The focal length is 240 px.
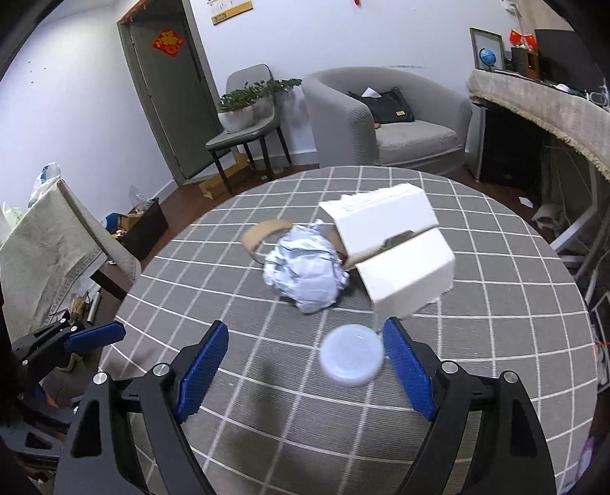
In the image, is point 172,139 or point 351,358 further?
point 172,139

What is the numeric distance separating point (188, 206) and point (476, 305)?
1.880m

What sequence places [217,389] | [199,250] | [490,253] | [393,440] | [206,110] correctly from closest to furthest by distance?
[393,440], [217,389], [490,253], [199,250], [206,110]

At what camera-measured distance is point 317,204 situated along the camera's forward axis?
0.268 metres

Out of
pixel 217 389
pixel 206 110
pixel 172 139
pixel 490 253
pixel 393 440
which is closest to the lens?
pixel 393 440

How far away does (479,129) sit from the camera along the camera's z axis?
36.16 inches

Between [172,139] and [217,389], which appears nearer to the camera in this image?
[217,389]

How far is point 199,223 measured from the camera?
30.1cm

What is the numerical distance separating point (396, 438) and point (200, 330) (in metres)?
0.163

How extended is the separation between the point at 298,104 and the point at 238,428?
1.662 meters

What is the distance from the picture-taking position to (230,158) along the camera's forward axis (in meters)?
2.322

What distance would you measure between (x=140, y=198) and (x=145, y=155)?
76.7 centimetres

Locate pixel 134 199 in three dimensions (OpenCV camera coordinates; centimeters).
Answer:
(-115.2, -33.6, 126.2)

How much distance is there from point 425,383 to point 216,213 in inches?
12.12

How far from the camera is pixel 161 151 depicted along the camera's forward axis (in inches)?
74.15

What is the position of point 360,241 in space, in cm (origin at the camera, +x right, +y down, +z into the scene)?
(3.5, -0.4, 14.3)

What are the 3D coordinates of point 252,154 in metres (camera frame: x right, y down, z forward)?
(-0.409, -0.728, 1.698)

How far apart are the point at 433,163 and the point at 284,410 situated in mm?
1053

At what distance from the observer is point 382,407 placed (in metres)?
0.105

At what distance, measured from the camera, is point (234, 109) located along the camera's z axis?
111.3 cm

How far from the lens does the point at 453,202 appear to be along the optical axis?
0.729 ft

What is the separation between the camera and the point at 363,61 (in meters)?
1.055

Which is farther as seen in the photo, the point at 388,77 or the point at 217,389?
the point at 388,77
